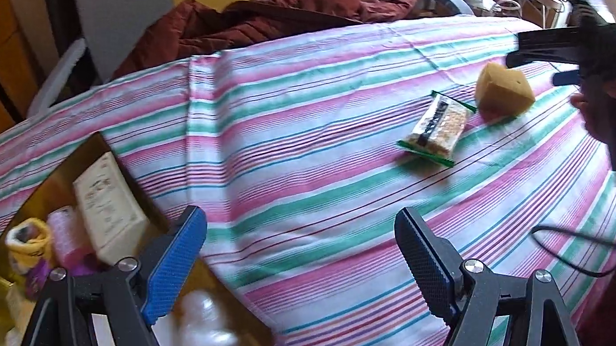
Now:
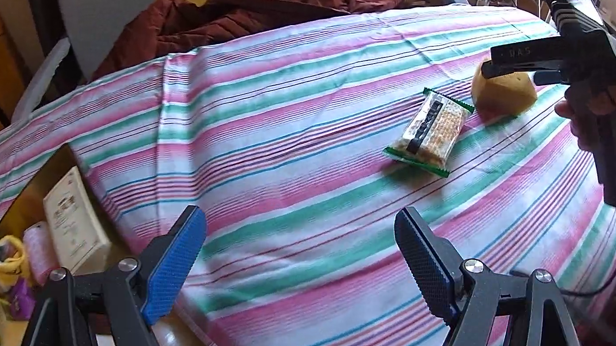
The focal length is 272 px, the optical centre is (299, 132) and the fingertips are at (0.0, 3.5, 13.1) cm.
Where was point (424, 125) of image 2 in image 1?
[432, 122]
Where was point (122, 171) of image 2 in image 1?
[151, 160]
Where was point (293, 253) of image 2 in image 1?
[317, 231]
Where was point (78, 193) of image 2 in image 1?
[114, 176]
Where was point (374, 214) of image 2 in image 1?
[388, 197]
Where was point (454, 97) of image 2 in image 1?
[458, 99]
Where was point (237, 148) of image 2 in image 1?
[263, 140]
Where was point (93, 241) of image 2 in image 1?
[130, 218]
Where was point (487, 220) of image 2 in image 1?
[489, 206]
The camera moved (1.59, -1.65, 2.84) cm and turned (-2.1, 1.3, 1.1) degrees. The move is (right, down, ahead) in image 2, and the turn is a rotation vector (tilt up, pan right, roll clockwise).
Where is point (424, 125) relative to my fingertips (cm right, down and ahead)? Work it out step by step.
In image 1: (432, 122)
Lens distortion: too large to triangulate
Depth by eye: about 23.4 cm
Right of the camera: about 11.6 cm
Down from the camera: about -0.7 cm
From the fingertips = (right, down, depth) - fingertips = (11.6, -0.7, 23.4) - (0.0, 3.5, 13.1) = (11.6, -4.2, 10.3) cm
Between the fingers? no
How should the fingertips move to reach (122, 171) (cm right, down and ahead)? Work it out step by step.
In image 1: (151, 160)
Lens distortion: too large to triangulate
Depth by eye: about 24.2 cm
Right of the camera: about -18.8 cm
Down from the camera: about 4.1 cm
From the fingertips = (right, down, depth) - fingertips = (-18.8, 4.1, 24.2) - (0.0, 3.5, 13.1) = (-18.8, 0.6, 11.1) cm
Between the fingers? no
